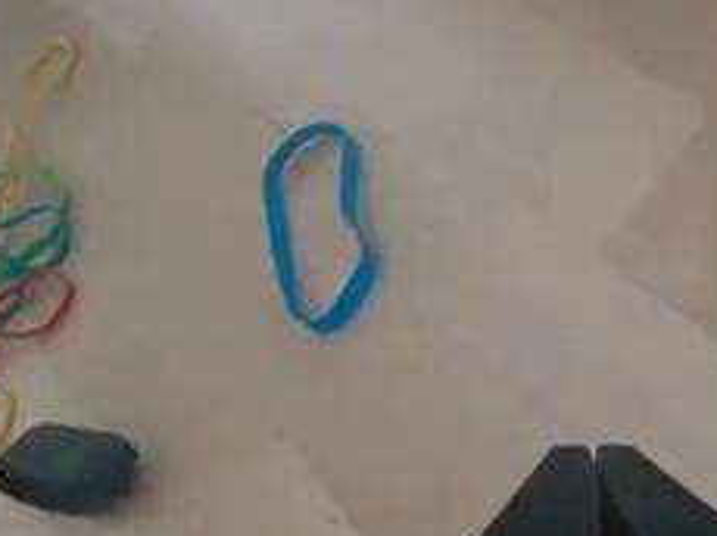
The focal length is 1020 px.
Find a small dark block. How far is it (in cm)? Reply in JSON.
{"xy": [67, 465], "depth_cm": 30.3}
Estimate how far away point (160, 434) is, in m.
0.31
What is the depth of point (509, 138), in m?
0.28
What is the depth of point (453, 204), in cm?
28.4
